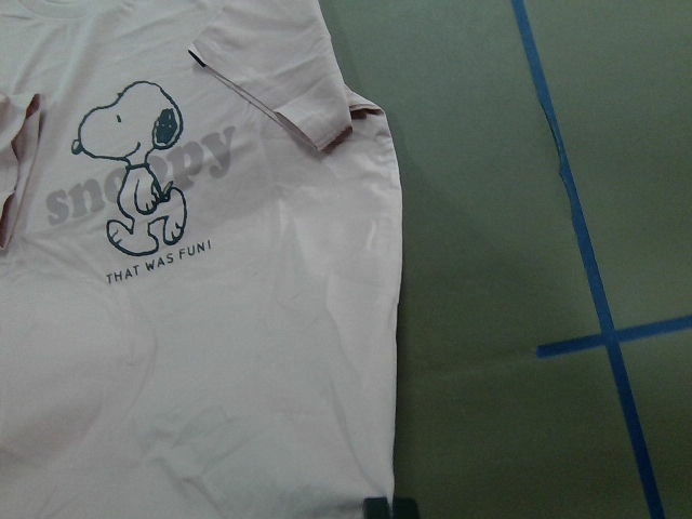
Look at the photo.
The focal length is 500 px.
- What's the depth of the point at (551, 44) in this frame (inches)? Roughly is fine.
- The camera is 17 inches from the point at (551, 44).
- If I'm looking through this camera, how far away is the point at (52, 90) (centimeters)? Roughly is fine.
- The point at (52, 90) sits about 52 centimeters away.
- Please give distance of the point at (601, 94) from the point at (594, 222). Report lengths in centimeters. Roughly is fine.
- Looks like 11 centimeters.
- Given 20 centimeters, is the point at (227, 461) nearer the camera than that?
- no
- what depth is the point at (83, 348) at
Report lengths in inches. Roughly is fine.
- About 18 inches.
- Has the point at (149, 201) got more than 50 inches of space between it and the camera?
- no
